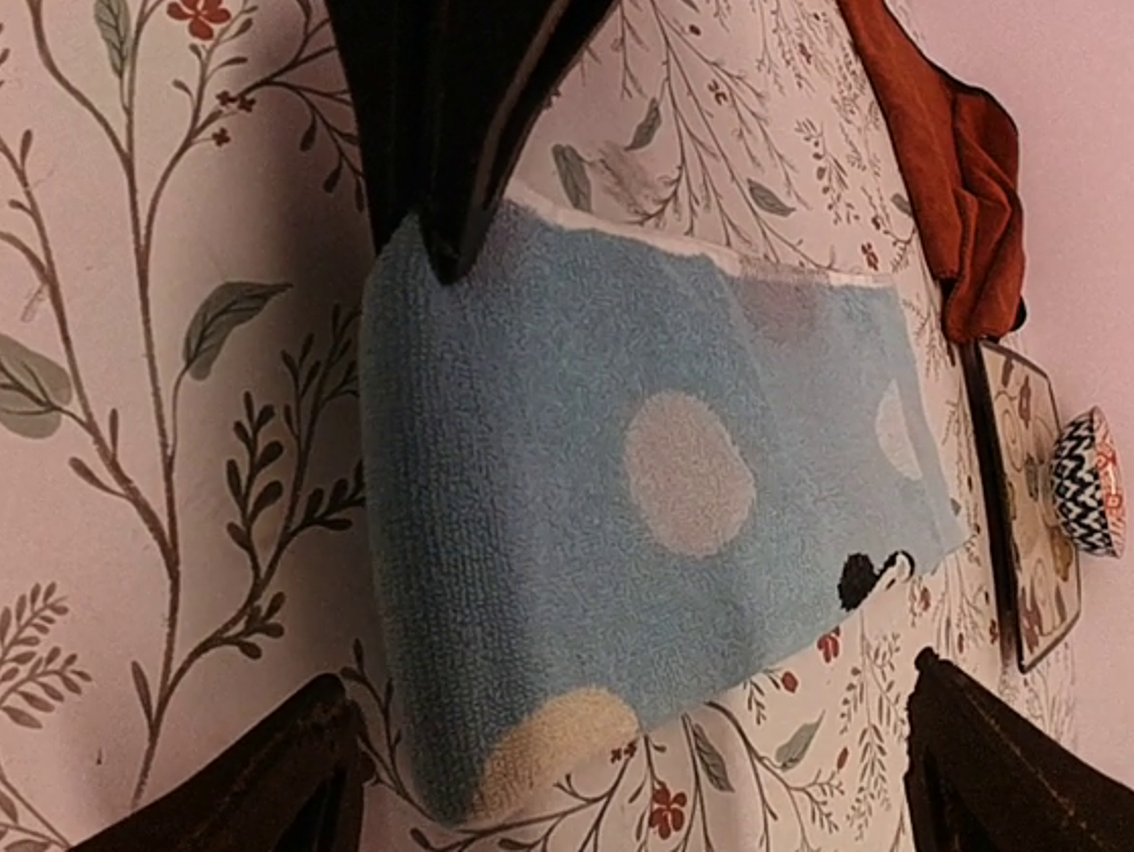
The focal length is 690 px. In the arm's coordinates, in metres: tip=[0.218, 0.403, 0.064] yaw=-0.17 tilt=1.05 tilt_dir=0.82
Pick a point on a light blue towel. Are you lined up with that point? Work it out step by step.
Light blue towel: pixel (643, 446)
Going straight down, the gripper lands at: (527, 698)
Gap right in the picture ≈ 0.038 m
Gap up in the picture ≈ 0.054 m
Picture right, in the arm's axes = (cos(yaw), sin(yaw)) = (cos(-0.17), sin(-0.17)) = (0.986, -0.169)
Picture up, in the arm's axes = (-sin(yaw), cos(yaw)) = (0.169, 0.986)
Move = gap right * picture right + gap up * picture up = 0.038 * (0.986, -0.169) + 0.054 * (0.169, 0.986) = (0.047, 0.047) m
Target = tip + move = (0.218, 0.403) + (0.047, 0.047) = (0.265, 0.450) m
Length of the move = sqrt(0.047^2 + 0.047^2) = 0.066 m
Lined up (within 0.02 m)? 0.066 >= 0.02, so no
